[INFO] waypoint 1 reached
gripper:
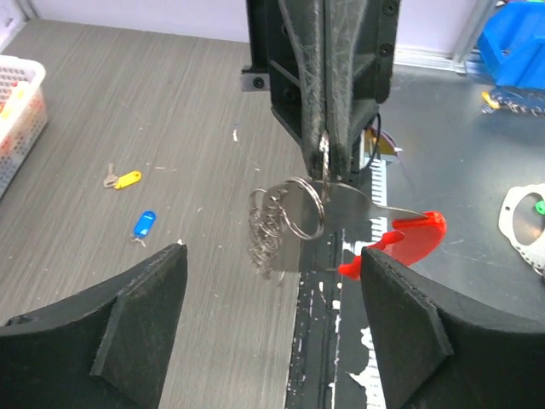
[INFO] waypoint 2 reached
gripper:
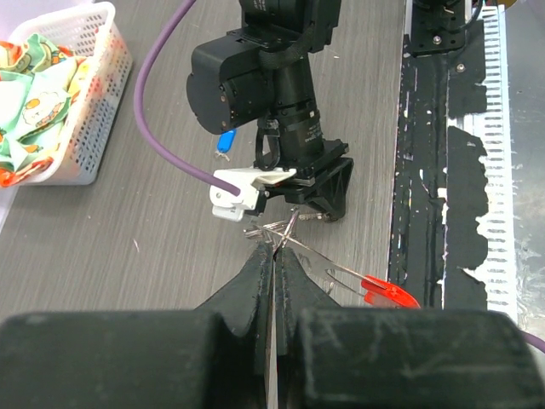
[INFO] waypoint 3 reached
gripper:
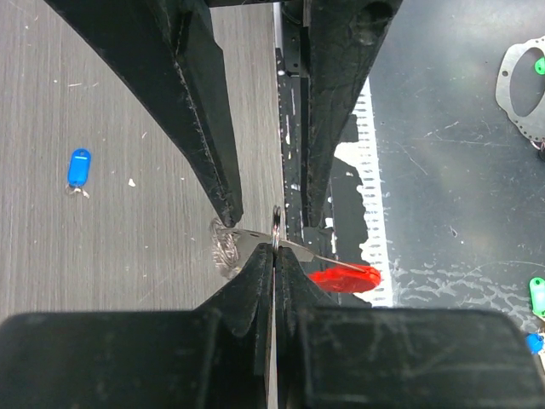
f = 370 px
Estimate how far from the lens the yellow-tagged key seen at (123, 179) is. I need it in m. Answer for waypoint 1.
0.630
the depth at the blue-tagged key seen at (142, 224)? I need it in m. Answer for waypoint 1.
0.584
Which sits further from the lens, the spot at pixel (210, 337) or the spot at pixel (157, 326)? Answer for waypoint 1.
spot at pixel (210, 337)
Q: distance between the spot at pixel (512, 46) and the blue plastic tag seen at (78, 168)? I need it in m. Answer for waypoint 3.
0.633
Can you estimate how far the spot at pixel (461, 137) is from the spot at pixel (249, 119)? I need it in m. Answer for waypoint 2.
0.284
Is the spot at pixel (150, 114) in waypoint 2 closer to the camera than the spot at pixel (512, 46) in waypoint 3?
No.
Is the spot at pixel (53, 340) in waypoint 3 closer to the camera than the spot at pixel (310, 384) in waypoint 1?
Yes.
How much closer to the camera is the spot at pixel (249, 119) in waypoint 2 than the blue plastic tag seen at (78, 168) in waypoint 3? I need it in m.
0.147
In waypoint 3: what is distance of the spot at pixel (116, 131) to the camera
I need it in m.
0.475
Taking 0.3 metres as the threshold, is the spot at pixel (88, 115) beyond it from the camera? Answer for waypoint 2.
Yes.
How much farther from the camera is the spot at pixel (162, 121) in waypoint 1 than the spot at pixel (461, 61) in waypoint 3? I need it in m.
0.179
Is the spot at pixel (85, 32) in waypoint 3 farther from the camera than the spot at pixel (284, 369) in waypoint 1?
No.
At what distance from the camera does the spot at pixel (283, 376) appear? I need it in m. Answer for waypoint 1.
0.474
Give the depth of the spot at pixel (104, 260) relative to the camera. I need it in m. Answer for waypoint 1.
0.555
